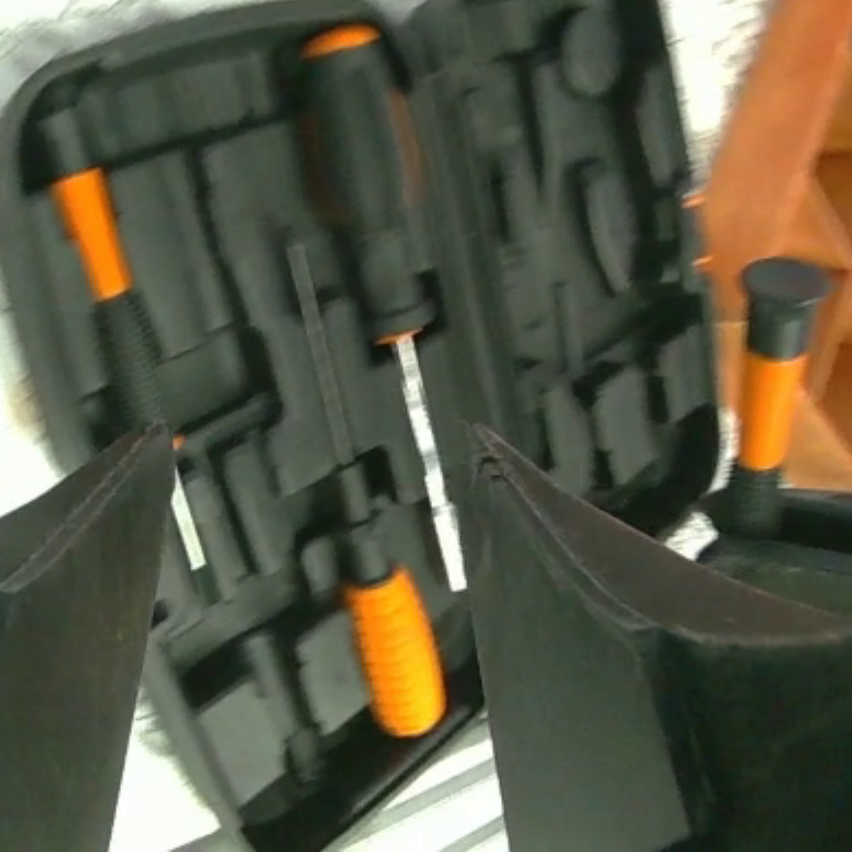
Side of the fat orange handle located at <401, 664> with respect to the end effector: left or right?
Right, that's it.

What forward advance puts the fingertips level with the case located at <548, 248> in millimetres?
Something like 173 millimeters.

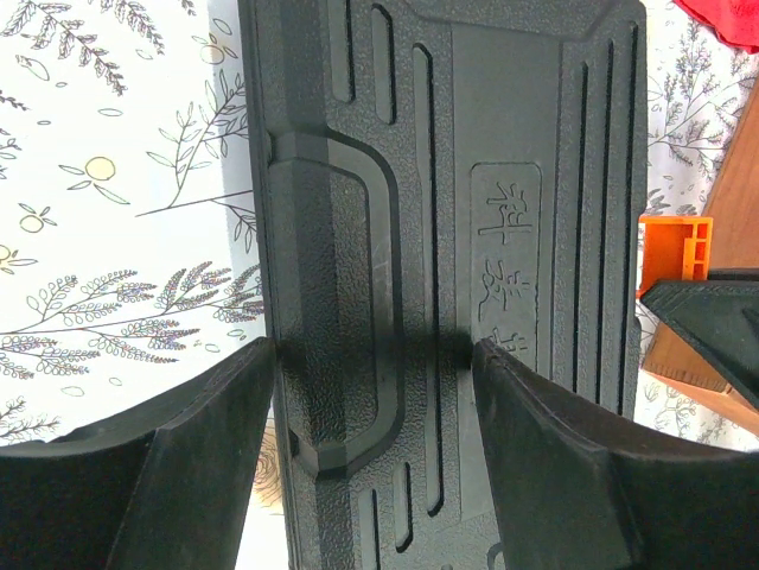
Side of the small orange latch located at <678, 240> with respect to the end effector: left or right?
Right, that's it.

What forward advance puts the fingertips level with the small orange latch located at <678, 240> in millimetres?
Something like 58 millimeters.

